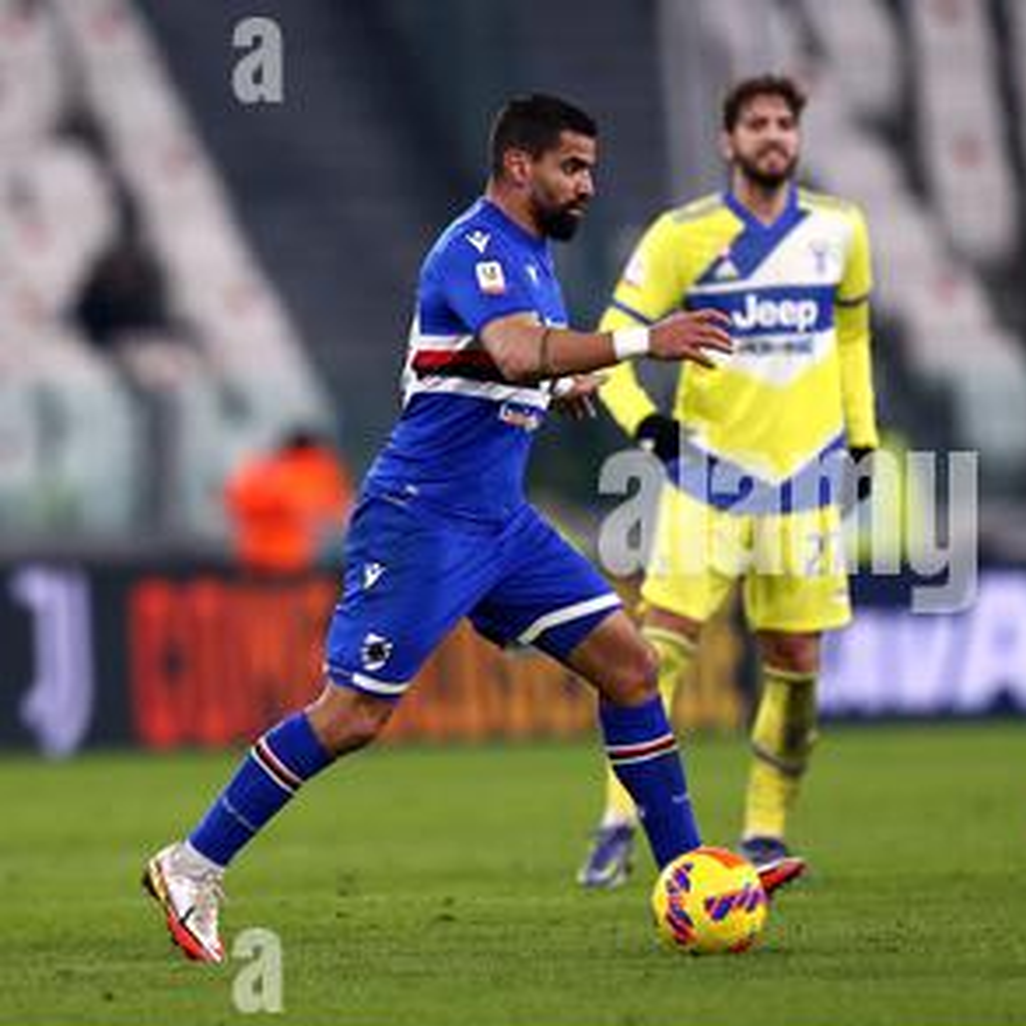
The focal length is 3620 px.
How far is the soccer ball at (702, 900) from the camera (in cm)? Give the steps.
Opposite edges: (651, 900), (768, 900)
Physical size ≈ 30.7 cm
Size in pixels = 768 - 651 = 117 px
Distance from the camera = focal length × physical size / size in pixels = 3620 × 30.7 / 117 = 949.9 cm
